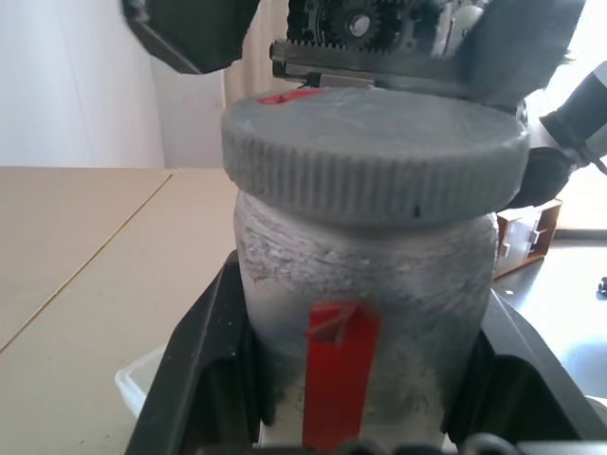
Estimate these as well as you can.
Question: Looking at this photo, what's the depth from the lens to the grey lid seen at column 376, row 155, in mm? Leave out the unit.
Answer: 54

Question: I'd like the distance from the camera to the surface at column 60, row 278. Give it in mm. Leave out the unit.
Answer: 366

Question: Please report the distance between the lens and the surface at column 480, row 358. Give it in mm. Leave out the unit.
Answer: 63

